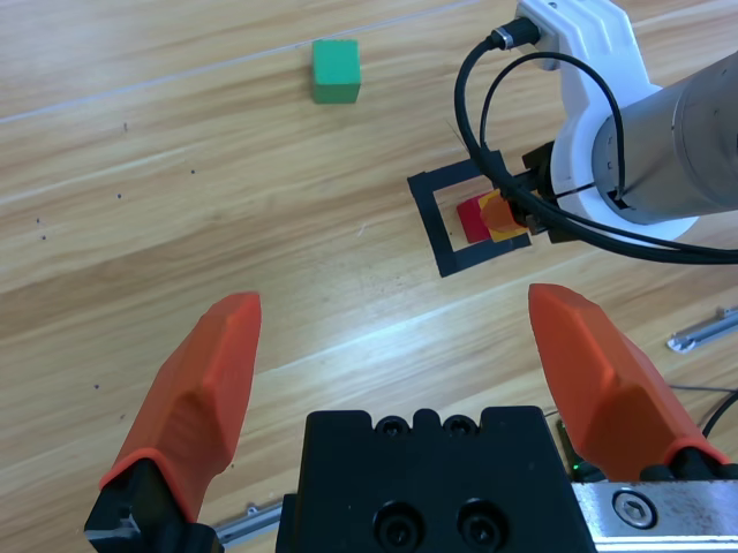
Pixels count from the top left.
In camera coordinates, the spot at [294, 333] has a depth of 41.8 centimetres.
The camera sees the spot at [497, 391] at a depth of 44.6 centimetres.
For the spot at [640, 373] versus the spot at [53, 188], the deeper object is the spot at [53, 188].
